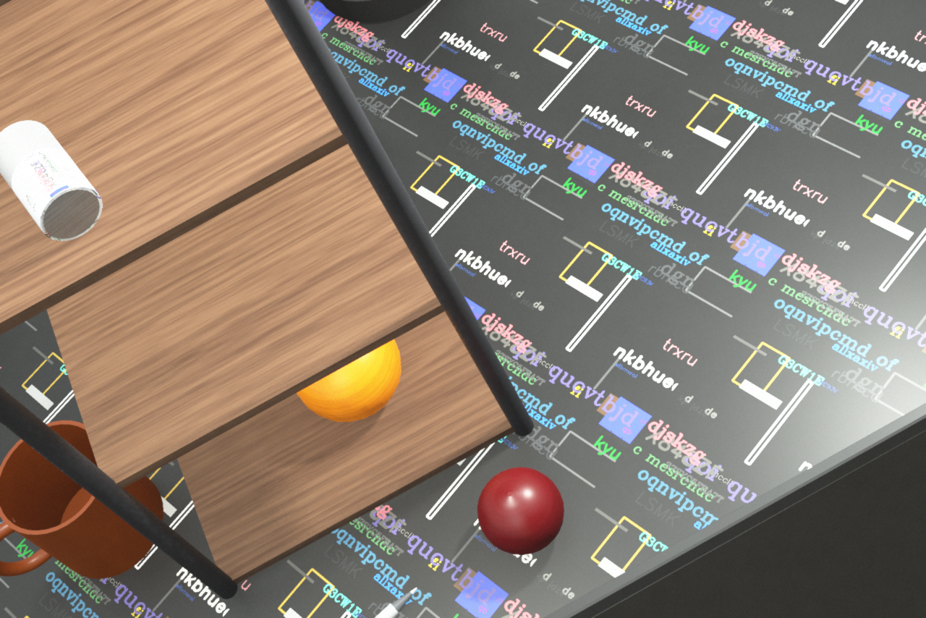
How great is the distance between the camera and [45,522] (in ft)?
3.454

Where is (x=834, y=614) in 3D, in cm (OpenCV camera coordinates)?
(19.8, 16.2, 77.4)

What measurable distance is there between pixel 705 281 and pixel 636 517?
0.182 metres

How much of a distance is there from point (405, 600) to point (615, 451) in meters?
0.173

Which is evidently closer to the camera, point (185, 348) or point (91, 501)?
point (185, 348)

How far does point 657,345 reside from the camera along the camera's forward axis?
1.015m

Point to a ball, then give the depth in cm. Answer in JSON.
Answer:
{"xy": [520, 511], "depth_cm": 92.1}

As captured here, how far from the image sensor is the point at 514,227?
3.601 feet

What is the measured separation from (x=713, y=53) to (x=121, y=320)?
0.503 metres

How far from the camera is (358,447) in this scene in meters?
1.031

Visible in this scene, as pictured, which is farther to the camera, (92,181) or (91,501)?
(91,501)

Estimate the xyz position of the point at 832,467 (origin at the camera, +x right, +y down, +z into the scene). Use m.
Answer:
(0.181, 0.078, 0.712)

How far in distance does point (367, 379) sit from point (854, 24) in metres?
0.463

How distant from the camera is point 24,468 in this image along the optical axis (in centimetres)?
102.8

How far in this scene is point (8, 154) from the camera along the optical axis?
2.404 feet

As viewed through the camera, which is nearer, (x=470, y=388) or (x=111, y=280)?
(x=111, y=280)

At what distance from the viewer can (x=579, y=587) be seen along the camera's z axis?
94.3cm

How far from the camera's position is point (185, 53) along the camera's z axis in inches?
30.69
